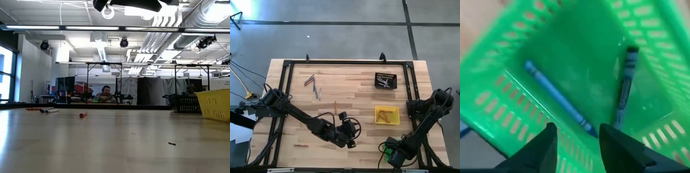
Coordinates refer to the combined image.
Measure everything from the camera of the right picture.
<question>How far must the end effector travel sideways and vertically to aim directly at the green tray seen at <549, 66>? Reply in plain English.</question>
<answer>Just 0.022 metres to the left and 0.030 metres up.</answer>
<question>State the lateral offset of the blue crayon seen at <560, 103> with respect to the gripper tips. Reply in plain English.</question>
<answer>About 0.013 metres to the left, I think.</answer>
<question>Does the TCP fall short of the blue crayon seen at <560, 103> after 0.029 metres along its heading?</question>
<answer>yep</answer>
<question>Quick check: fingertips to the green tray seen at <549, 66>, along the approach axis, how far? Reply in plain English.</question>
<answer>About 0.047 metres, forward only.</answer>
